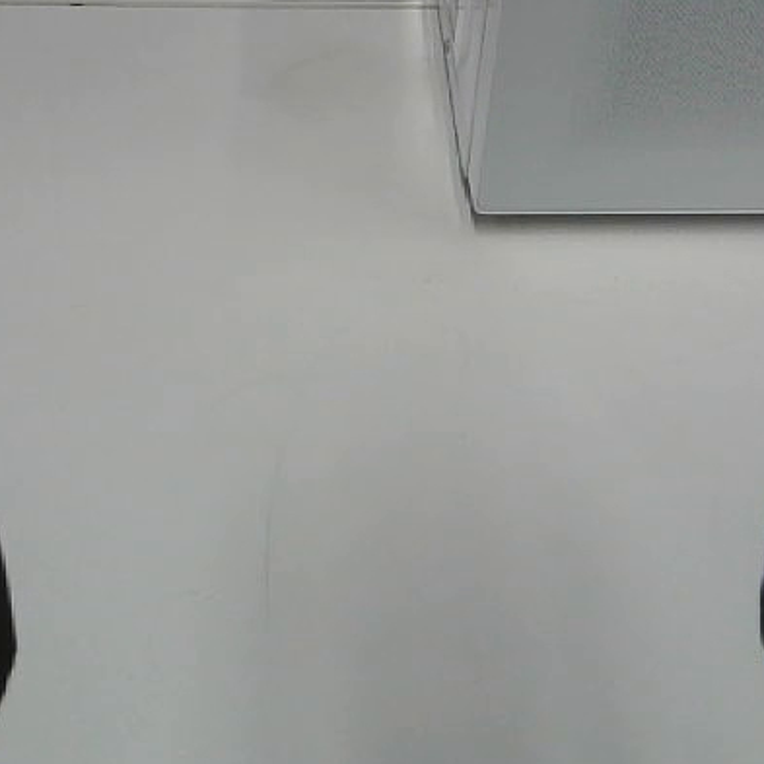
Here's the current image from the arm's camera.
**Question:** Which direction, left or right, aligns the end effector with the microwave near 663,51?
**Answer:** right

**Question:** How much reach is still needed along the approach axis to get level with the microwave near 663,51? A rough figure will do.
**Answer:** 36 centimetres

